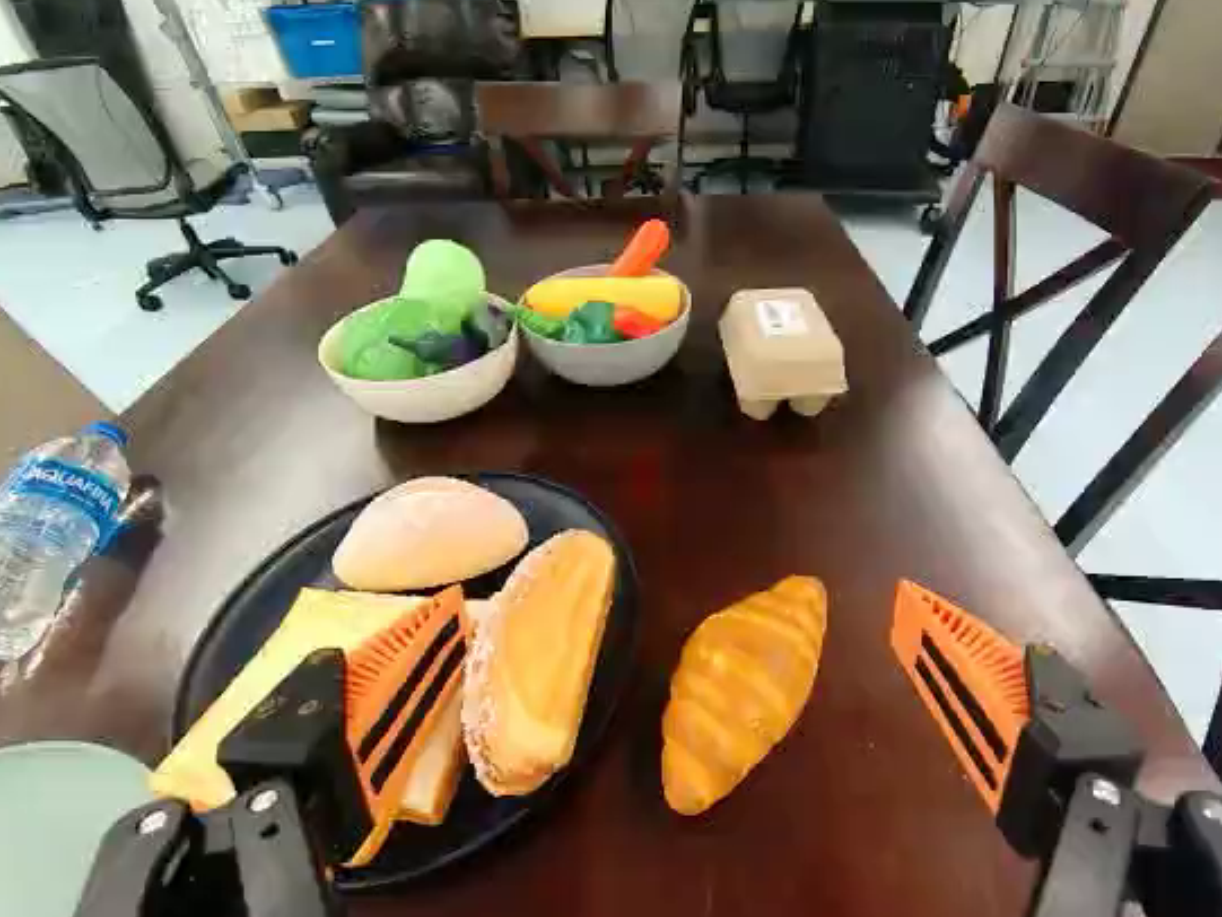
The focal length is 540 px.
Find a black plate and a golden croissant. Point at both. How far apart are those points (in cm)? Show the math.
Black plate: pixel (416, 852), depth ≈ 24.0 cm
Golden croissant: pixel (742, 683), depth ≈ 26.2 cm
Gap across the image ≈ 16.4 cm
Depth gap = 26.2 - 24.0 = 2.2 cm
Total distance = √(gap across the image² + depth gap²) = √(16.4² + 2.2²) = 16.5 cm
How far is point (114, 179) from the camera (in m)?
1.929
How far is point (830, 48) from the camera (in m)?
2.469
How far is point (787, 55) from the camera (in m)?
2.903
